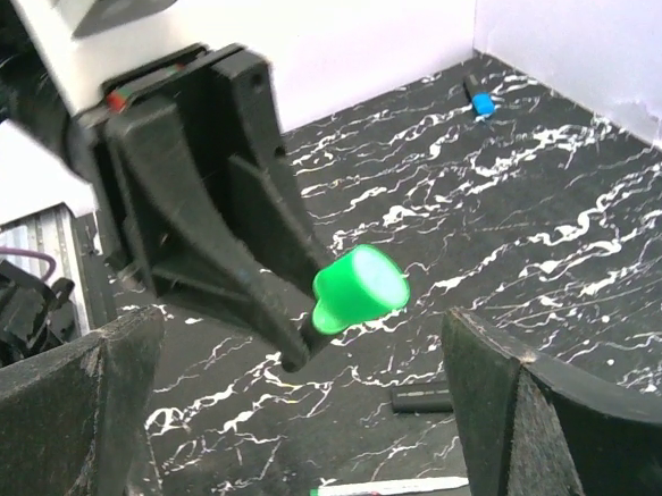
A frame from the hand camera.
Could you estimate how far the spot at pixel (191,62) is from the camera in centimetres? No need to be exact. Tell me briefly.
19 centimetres from the camera.
Using depth, how far is the spot at pixel (621,106) from the spot at pixel (191,62) in centimetres? No need to be exact. Tell me briefly.
Just about 68 centimetres.
Please determine whether the spot at pixel (549,243) is closer to the camera than the spot at pixel (0,353).
nope
Determine whether the spot at pixel (606,440) is located at a distance greater than 4 centimetres from the camera.
yep
How far off is the spot at pixel (200,396) from whoever took this picture in centimetres? No need to be exact. Tell me briefly.
It's 48 centimetres away.
